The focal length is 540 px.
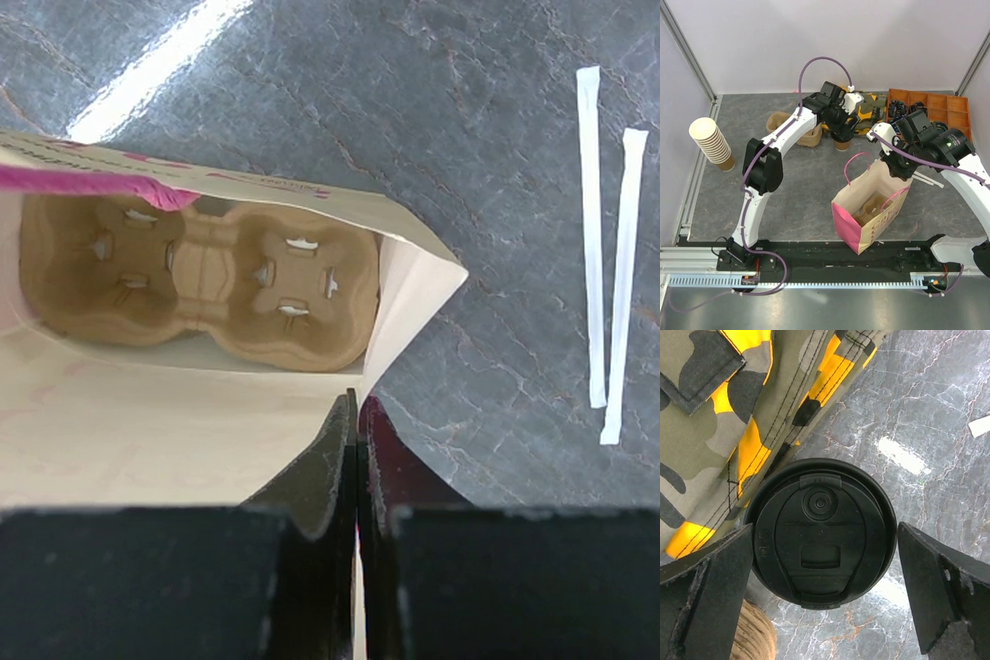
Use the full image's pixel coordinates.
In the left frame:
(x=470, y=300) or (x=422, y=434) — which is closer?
(x=470, y=300)

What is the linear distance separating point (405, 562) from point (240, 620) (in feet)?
0.033

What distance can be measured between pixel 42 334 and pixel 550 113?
13.49 inches

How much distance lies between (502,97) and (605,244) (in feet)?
0.409

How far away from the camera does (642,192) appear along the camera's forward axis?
351mm

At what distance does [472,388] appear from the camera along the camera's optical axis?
0.404 meters

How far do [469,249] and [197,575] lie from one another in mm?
360

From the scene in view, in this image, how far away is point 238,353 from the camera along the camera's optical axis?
0.349 metres

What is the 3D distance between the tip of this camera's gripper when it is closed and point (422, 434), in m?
0.284

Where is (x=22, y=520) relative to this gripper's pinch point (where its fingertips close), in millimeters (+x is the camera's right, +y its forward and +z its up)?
(-28, -113, 9)

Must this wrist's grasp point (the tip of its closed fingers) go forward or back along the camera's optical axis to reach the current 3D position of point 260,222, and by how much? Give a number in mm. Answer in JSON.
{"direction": "forward", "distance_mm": 183}

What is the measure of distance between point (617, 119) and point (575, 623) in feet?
1.267

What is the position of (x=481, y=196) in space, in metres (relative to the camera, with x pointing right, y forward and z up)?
(0.103, 0.357, 0.091)

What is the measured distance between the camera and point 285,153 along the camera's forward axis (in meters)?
0.353

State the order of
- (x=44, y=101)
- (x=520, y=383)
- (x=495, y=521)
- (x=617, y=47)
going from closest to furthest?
(x=495, y=521)
(x=617, y=47)
(x=44, y=101)
(x=520, y=383)

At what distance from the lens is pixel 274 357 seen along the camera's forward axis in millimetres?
350

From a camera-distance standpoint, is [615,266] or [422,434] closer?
[615,266]

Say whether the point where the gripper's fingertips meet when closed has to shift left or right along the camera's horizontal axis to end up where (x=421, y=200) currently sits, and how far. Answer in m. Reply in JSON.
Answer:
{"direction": "right", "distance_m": 0.054}

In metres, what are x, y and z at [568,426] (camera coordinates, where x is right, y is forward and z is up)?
(0.189, 0.412, -0.077)

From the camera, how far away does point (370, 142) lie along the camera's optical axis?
13.73 inches

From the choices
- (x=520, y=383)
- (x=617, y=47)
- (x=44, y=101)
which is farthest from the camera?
(x=520, y=383)

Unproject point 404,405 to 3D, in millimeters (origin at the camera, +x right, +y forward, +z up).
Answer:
(58, 411, -59)

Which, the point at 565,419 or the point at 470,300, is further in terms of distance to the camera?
the point at 565,419

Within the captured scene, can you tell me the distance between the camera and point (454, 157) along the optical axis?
0.350m

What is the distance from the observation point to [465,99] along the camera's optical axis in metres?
0.338

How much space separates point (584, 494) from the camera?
432 mm

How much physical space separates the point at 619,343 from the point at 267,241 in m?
0.267
